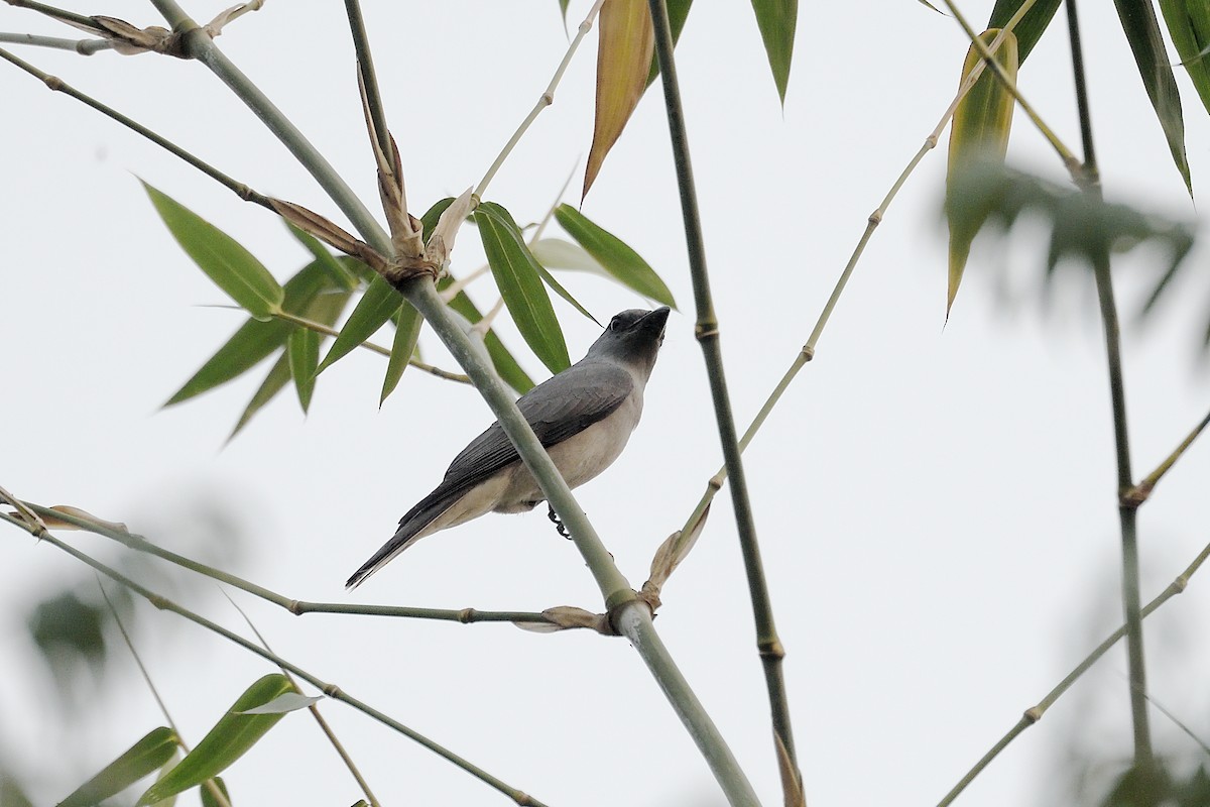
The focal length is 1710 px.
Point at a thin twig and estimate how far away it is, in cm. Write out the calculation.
Location: (261, 590)
Edges: (0, 493), (547, 619)
Size in pixels = √((547 − 0)² + (619 − 493)²) = 561 px
Actual size ≈ 25.7 cm
Distance from the camera = focal length × actual size ÷ size in pixels = 1710 × 25.7 ÷ 561 = 78.3 cm
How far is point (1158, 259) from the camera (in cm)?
56.1
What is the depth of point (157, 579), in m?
0.682
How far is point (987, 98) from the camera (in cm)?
91.8
